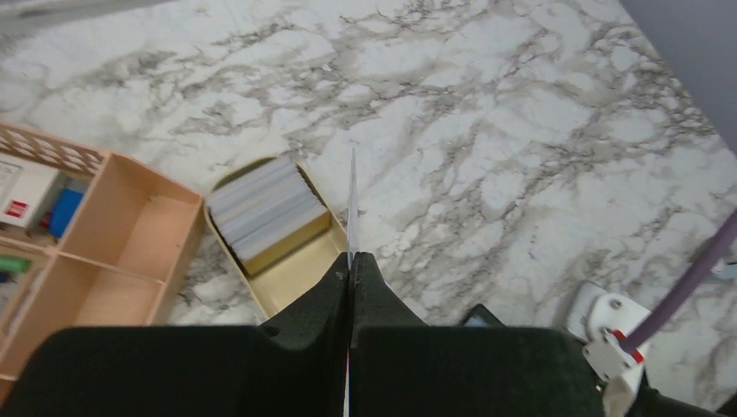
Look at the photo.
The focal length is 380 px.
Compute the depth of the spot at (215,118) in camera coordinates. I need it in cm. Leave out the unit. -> 40.6
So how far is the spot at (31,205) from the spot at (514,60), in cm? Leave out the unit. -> 56.5
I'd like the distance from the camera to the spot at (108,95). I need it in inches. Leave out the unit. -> 15.3
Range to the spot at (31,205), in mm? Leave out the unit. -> 307
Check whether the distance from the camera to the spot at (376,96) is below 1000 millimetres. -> yes
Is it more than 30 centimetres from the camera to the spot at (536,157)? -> yes
